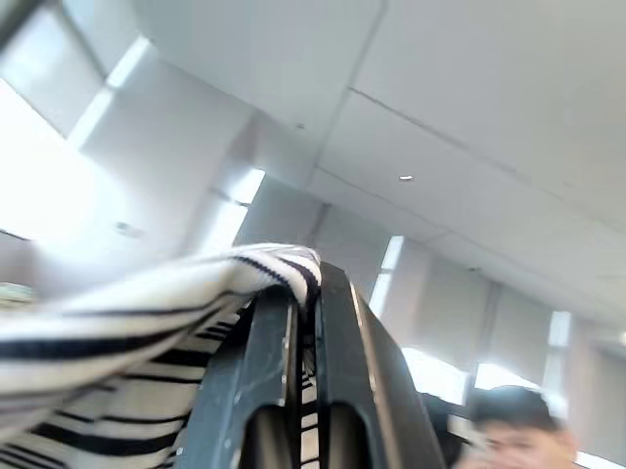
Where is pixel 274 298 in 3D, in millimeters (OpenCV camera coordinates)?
(-9, 11, 70)

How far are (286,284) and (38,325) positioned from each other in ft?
0.213

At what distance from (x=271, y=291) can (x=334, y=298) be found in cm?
1.5

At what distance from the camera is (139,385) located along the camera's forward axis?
0.079 meters

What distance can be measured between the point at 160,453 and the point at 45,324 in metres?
0.047

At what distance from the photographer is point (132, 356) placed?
3.03 inches

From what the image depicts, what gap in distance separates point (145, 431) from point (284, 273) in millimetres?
59

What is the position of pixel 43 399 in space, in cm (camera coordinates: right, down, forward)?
(-6.9, 3.8, 7.5)

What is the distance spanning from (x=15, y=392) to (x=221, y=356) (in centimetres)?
5.5

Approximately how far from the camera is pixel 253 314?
0.067 meters

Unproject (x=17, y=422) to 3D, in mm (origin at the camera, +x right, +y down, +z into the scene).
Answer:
(-80, 46, 78)

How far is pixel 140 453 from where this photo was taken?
82mm

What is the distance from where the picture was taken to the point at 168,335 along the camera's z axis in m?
0.075

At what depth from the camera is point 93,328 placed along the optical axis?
0.076m

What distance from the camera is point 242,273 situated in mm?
73

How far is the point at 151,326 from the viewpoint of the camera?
76 millimetres

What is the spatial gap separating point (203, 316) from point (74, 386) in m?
0.040

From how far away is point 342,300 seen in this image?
0.221 ft
